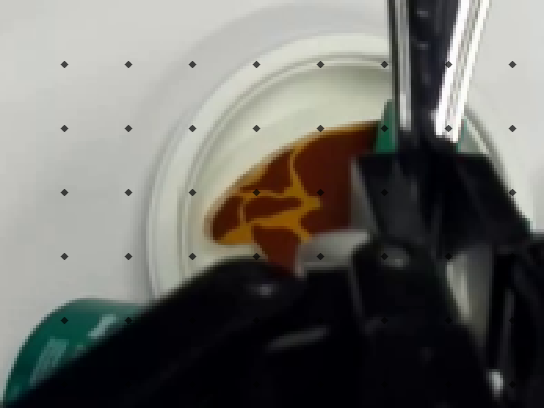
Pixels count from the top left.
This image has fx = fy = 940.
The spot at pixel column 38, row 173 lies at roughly 33.7 centimeters from the camera.
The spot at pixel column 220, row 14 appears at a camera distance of 35.4 centimeters.
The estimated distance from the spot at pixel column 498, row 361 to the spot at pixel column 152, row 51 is 23.6 centimeters.
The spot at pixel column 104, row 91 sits 34.2 centimeters from the camera.
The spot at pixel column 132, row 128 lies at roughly 34.6 centimeters from the camera.
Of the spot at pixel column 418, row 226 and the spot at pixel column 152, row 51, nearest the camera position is the spot at pixel column 418, row 226.
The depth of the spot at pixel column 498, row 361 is 13.8 centimeters.
